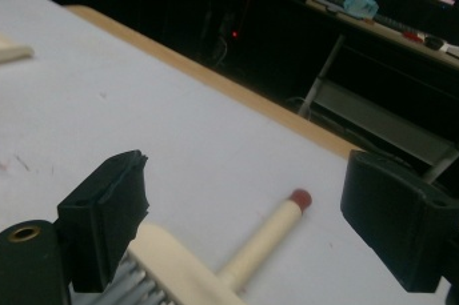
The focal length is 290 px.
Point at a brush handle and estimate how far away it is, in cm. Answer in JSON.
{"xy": [236, 273], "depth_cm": 22.7}
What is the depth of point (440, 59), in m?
0.942
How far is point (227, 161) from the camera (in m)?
0.332
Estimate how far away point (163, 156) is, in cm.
31.0
